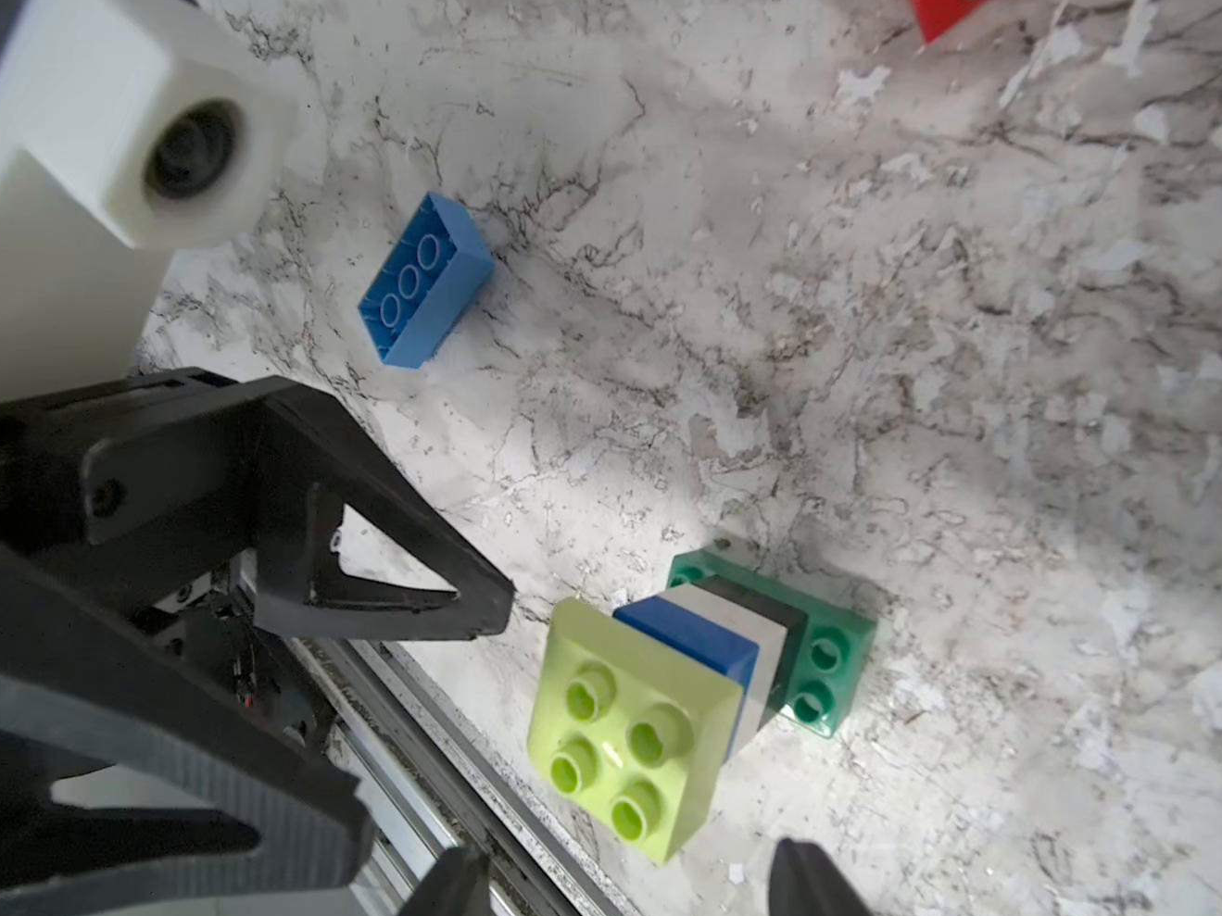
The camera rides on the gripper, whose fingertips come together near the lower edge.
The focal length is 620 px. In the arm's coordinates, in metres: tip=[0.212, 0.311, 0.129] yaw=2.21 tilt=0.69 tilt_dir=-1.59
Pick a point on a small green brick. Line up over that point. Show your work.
Small green brick: pixel (636, 711)
Going straight down, the gripper lands at: (707, 801)
Offset right in the picture ≈ -0.011 m
Offset up in the picture ≈ 0.017 m
Picture right, in the arm's axes = (cos(yaw), sin(yaw)) = (cos(2.21), sin(2.21)) = (-0.597, 0.803)
Picture up, in the arm's axes = (-sin(yaw), cos(yaw)) = (-0.803, -0.597)
Move = offset right · picture right + offset up · picture up = -0.011 · (-0.597, 0.803) + 0.017 · (-0.803, -0.597) = (-0.007, -0.019) m
Target = tip + move = (0.212, 0.311) + (-0.007, -0.019) = (0.205, 0.292) m
Length of the move = √((-0.007)² + (-0.019)²) = 0.02025 m
Lined up to begin with (within 0.02 m)? 0.02025 ≥ 0.02, so no
